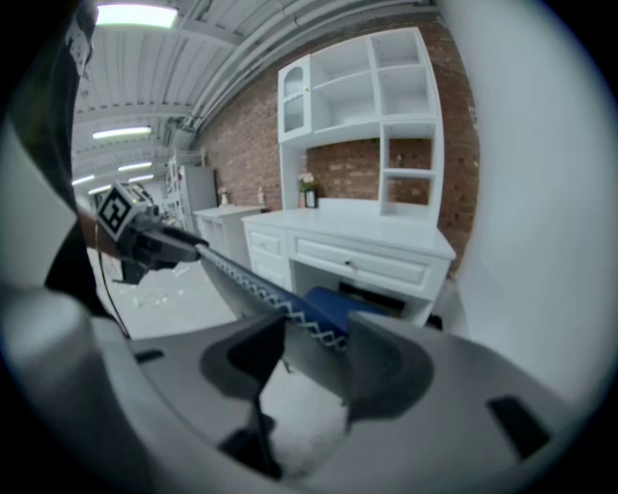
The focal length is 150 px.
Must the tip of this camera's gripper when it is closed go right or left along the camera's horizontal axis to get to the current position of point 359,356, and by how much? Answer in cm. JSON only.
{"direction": "right", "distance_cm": 3.6}

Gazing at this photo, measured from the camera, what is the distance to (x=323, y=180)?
1.15 metres

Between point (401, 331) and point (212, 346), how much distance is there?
0.09m

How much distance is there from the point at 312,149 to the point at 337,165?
28.5 cm

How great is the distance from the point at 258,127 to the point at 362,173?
137.1 cm

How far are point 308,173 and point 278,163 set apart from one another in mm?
505

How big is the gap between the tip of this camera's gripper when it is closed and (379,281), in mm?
399

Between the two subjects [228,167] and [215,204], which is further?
[215,204]

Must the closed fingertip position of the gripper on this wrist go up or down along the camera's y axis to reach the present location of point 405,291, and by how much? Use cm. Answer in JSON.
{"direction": "down", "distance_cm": 9.6}

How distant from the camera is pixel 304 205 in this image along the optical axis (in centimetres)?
117.8

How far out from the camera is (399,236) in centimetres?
42.1

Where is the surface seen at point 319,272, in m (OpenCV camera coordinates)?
(0.027, 0.189, 0.928)

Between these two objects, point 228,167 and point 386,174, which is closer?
point 386,174

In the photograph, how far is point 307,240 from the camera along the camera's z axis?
57.0 cm

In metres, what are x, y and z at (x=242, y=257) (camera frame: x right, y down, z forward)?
(-0.781, 0.144, 1.453)

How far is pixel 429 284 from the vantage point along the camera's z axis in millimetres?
345

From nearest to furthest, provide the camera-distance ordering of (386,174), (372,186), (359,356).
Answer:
(359,356)
(386,174)
(372,186)

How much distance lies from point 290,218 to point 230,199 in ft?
6.30

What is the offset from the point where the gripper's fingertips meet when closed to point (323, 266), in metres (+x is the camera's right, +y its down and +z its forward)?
(0.038, 0.037, 0.449)

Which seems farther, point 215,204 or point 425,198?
point 215,204

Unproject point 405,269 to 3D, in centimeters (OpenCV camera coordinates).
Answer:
(26.4, 7.6, 37.8)

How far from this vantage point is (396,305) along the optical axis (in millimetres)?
1064

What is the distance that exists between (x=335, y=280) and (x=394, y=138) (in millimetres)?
1169

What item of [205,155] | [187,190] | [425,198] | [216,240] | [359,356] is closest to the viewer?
[359,356]

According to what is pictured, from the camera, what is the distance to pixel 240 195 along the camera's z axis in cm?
188.5

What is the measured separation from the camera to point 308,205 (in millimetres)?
1159

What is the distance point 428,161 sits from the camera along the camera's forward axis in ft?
2.26
